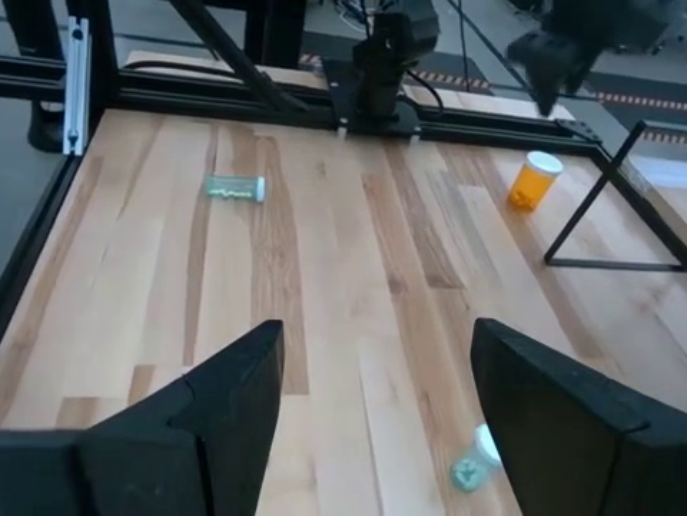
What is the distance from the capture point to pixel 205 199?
0.501m

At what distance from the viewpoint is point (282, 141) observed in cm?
60.9

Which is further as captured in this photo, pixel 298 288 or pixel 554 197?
pixel 554 197

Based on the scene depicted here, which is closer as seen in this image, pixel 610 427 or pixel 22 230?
pixel 610 427

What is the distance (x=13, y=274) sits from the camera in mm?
386

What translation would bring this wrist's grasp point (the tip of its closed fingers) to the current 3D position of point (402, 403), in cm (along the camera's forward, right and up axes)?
(26.5, 3.9, -9.8)

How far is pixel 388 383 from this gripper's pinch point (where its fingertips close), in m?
0.290

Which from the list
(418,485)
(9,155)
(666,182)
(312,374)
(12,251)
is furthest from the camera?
(9,155)

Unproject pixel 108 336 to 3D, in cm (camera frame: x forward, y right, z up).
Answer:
(36.4, -18.7, -6.2)

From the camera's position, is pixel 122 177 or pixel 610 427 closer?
pixel 610 427

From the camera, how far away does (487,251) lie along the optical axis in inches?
20.93

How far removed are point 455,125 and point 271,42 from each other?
463mm

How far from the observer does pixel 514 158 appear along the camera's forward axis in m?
0.699

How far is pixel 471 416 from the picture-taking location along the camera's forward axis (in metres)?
0.378

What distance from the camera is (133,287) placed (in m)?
0.402

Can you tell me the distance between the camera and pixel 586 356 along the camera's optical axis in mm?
448

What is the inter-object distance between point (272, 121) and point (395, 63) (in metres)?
0.179

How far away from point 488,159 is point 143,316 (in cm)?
51.8

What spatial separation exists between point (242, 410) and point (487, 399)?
5.2 cm

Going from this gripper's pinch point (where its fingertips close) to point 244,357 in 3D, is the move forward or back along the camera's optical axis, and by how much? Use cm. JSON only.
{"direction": "back", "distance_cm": 2.8}

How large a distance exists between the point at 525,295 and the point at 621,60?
448.6 cm

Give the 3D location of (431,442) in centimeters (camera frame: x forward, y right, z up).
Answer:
(35.5, 6.7, -14.1)

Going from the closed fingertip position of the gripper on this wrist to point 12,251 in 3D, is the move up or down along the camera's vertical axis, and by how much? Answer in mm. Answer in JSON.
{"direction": "up", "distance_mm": 25}

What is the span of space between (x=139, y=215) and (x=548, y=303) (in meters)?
0.432

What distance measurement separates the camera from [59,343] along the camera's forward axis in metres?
0.352

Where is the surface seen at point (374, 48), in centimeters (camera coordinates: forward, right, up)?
(59.3, 3.9, 26.9)

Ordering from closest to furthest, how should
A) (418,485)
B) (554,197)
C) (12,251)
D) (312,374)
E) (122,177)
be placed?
(418,485) < (312,374) < (12,251) < (122,177) < (554,197)
